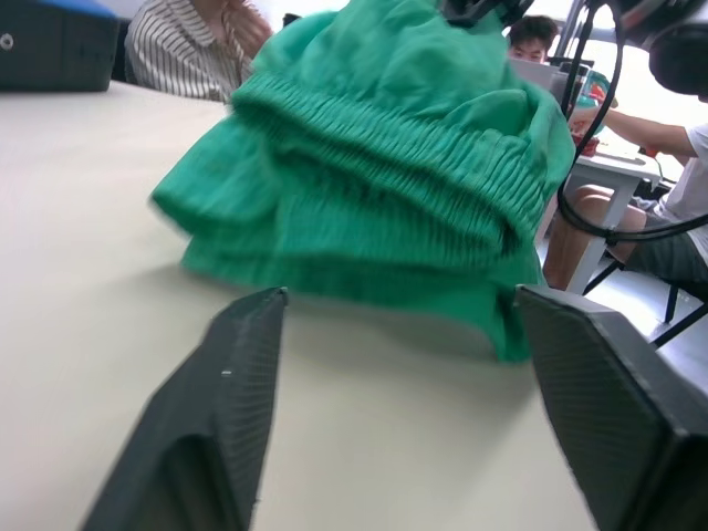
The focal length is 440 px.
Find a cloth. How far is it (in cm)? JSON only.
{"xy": [384, 166], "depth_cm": 18.5}
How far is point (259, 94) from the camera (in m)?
0.202
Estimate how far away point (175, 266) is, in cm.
22.9
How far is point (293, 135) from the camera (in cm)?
20.1
